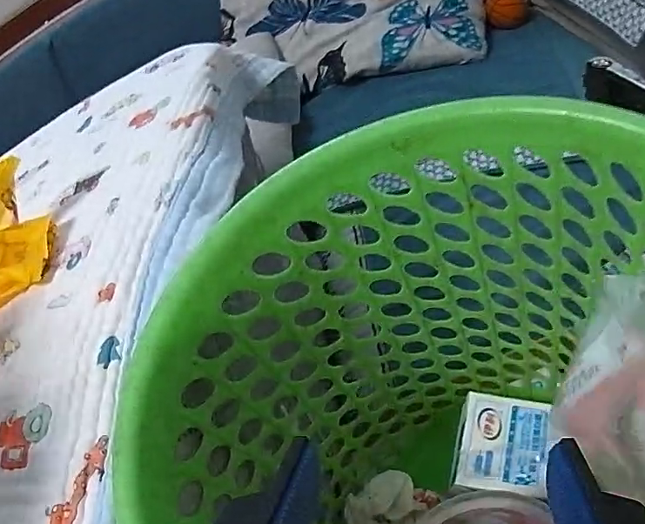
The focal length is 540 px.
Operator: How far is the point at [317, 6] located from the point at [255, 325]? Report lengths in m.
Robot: Best guess: 0.946 m.
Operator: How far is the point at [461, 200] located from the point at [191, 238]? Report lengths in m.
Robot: Best guess: 0.139 m.
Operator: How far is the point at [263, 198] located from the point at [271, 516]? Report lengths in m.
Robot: Best guess: 0.175 m.
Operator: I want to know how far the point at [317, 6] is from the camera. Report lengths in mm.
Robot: 1016 mm or so.
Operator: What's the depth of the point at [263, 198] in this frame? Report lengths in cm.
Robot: I'd say 24.4 cm.
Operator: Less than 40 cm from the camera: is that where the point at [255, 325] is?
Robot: yep
